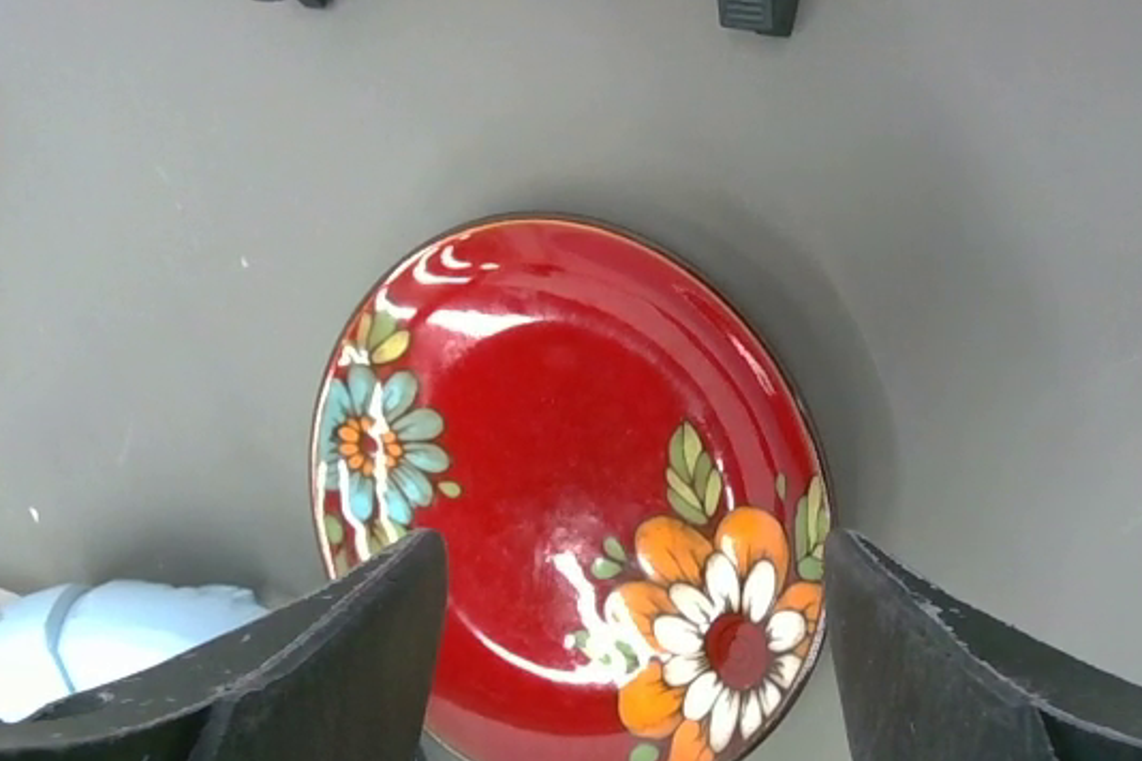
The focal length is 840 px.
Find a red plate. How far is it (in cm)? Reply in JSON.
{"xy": [542, 394], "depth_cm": 22.7}
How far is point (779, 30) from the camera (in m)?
0.19
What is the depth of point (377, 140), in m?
0.25
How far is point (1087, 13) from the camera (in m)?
0.17
